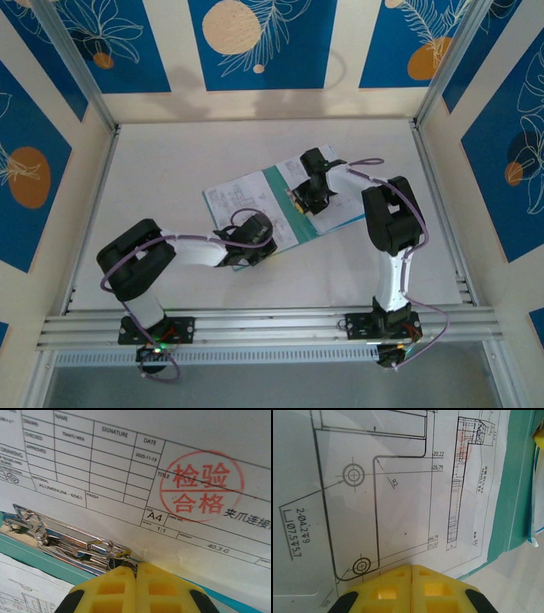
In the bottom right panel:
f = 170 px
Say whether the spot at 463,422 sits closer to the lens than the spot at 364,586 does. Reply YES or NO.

NO

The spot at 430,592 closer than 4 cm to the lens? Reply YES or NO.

NO

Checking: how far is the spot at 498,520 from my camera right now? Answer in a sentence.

The depth is 14.4 cm.

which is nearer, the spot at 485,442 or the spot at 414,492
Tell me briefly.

The spot at 414,492, it seems.

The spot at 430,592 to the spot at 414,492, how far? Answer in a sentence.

That's roughly 4.7 cm.

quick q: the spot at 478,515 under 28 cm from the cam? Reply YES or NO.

YES

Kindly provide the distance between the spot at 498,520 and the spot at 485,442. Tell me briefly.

About 7.0 cm apart.

